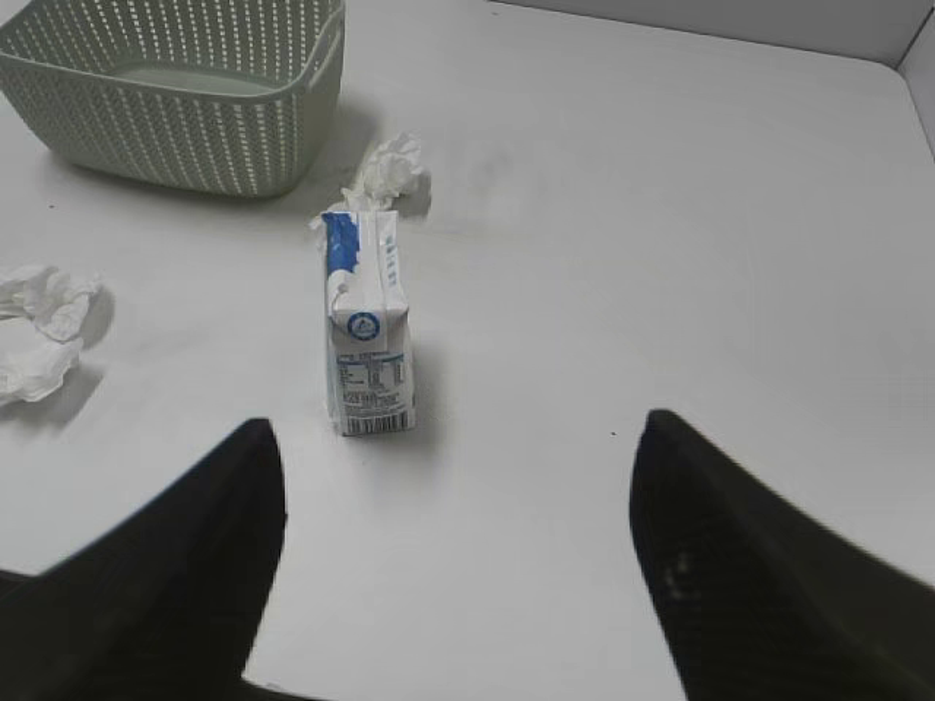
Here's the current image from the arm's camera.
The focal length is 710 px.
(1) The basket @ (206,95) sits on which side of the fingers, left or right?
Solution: Left
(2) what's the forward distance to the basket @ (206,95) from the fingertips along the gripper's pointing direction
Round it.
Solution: 31 centimeters
